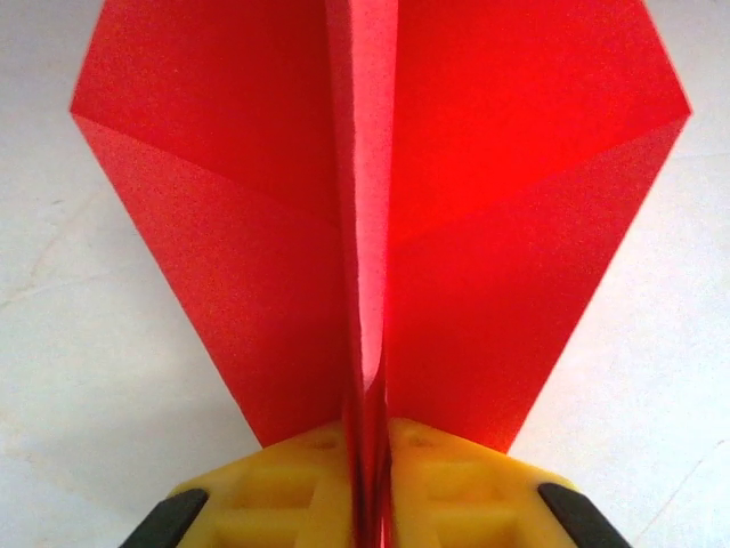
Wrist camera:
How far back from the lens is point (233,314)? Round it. 8cm
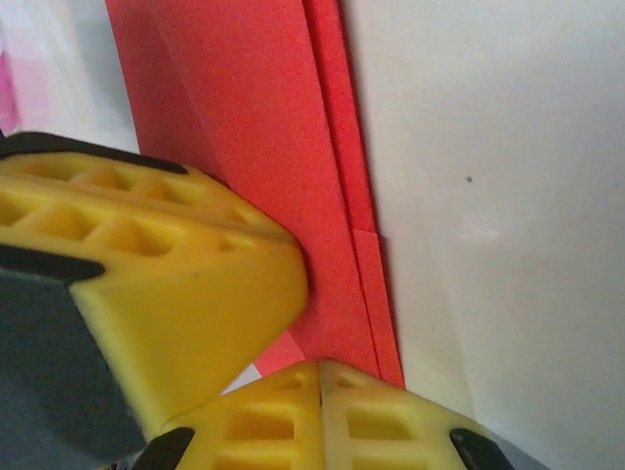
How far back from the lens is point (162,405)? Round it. 7cm
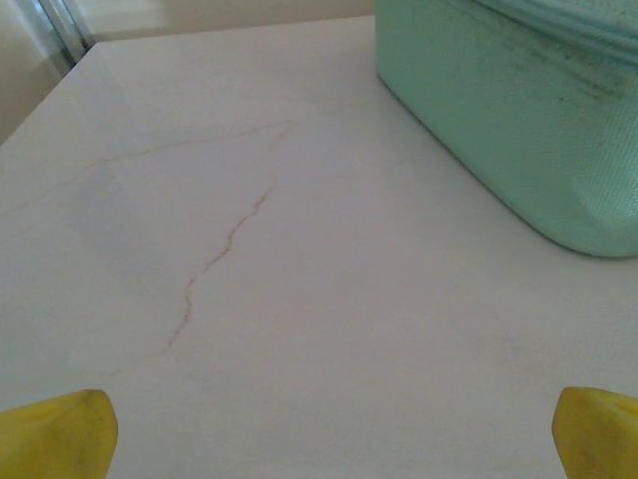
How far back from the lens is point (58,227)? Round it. 25cm
